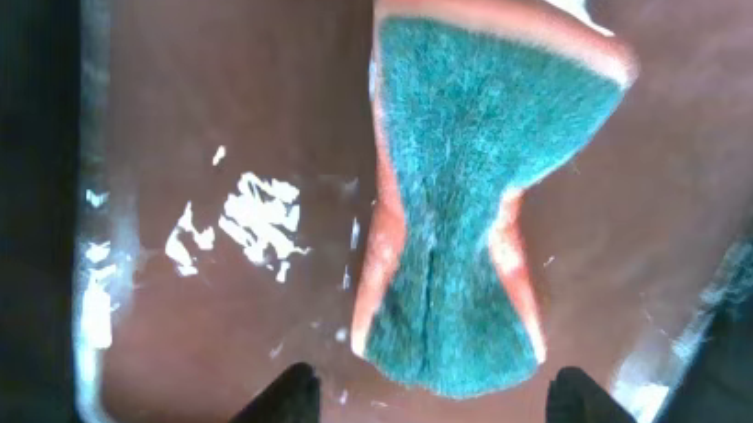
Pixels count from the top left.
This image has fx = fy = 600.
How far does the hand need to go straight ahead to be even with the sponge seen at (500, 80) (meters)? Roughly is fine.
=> 0.04 m.
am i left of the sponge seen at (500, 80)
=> Yes.
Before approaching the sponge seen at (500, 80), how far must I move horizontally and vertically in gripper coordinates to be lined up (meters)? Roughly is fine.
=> 0.01 m to the right, 0.04 m up.
